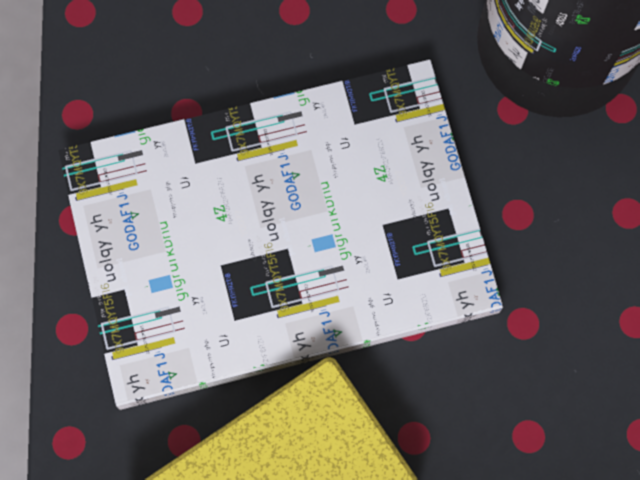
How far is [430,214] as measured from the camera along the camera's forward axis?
2.136 ft

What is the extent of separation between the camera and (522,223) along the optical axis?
2.178 feet

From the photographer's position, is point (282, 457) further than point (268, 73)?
No

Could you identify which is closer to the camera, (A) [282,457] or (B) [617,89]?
(A) [282,457]

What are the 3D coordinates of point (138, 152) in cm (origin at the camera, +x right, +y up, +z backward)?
(-8.1, 3.9, -65.7)

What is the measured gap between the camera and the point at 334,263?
2.117 feet

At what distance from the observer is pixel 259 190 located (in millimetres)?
653

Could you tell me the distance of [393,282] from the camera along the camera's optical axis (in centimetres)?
64.3

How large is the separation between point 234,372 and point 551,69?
188 mm

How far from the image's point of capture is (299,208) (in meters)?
0.651

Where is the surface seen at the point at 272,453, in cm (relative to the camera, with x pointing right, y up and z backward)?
(-2.0, -8.8, -60.5)

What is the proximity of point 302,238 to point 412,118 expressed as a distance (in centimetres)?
7.5

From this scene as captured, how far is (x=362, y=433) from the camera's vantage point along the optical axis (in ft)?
1.991

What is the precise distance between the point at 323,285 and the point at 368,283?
0.020m

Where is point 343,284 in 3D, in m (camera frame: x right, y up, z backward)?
(0.010, -0.020, -0.643)

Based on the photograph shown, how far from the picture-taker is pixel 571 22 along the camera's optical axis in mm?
572

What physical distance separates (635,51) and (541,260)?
106 millimetres

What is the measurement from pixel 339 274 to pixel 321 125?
0.227 ft

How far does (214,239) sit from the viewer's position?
2.124 feet

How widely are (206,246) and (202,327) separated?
0.036 metres
